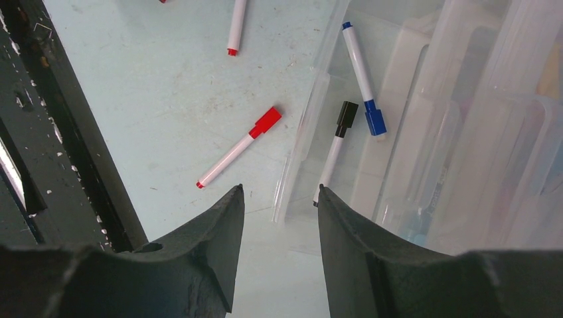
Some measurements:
Question: Which direction, right or left, do you sweep the blue-capped marker @ x=374, y=115 to get it farther from the gripper, as the camera sees it?
Answer: right

Question: An instruction says 'move ___ from the red-capped marker @ x=268, y=119 to reach the blue-capped marker @ x=374, y=115' in the camera's view. Which word would make it wrong, left or right?
Answer: left

